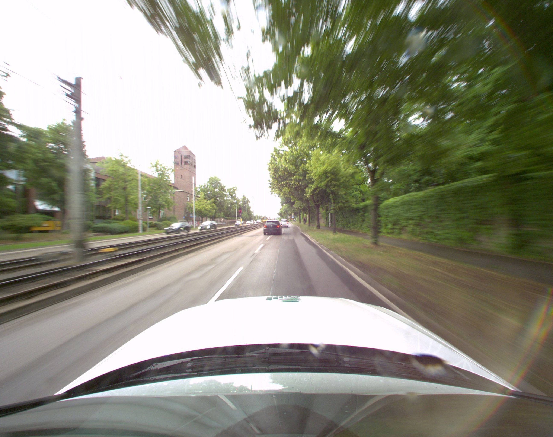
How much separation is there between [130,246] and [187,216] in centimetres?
4664

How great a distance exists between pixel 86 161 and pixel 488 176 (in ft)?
50.8

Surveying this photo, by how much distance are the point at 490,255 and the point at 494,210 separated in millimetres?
1567

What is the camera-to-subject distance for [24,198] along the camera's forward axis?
82.4 feet

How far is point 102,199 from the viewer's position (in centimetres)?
2984

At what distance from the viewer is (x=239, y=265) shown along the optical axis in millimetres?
6620

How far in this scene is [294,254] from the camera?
8.66 meters

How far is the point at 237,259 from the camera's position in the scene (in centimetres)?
780

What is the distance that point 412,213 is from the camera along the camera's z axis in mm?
11557

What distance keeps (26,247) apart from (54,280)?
14.7 m

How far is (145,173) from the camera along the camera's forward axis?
1625 inches

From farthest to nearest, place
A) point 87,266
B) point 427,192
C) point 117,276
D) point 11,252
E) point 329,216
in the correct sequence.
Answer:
point 329,216 → point 11,252 → point 427,192 → point 87,266 → point 117,276

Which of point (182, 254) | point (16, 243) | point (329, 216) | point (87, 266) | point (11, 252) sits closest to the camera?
point (87, 266)

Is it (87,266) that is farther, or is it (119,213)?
(119,213)

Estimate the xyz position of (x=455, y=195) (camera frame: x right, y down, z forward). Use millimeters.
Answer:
(7504, -932, 8877)

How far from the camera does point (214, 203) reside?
64.5 m

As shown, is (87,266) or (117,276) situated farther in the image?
(87,266)

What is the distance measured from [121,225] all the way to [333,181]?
98.6 ft

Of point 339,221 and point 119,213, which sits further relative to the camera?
point 119,213

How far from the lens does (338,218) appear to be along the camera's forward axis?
26.2 meters

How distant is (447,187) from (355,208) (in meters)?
11.0

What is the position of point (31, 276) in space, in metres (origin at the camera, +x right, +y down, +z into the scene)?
(-6.77, 1.58, 5.63)

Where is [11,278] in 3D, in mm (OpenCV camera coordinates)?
(-7476, 1689, 5752)
